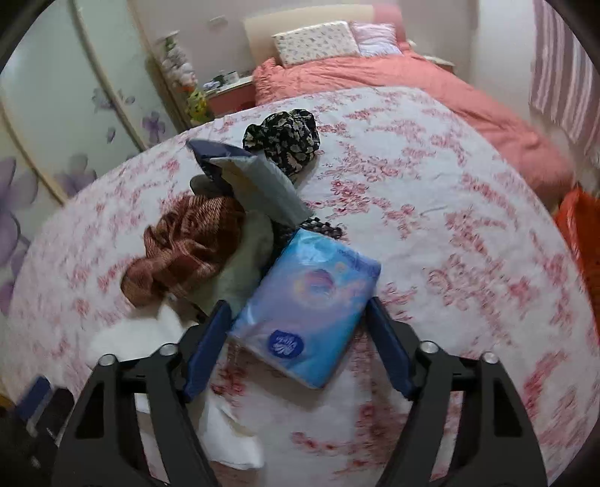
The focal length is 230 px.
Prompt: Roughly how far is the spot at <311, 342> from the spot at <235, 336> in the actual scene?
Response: ~3.6 cm

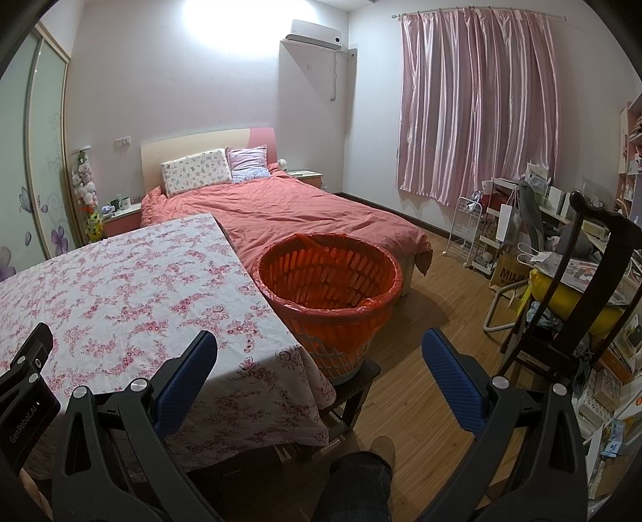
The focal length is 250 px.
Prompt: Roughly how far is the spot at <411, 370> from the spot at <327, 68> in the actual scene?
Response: ~343.7 cm

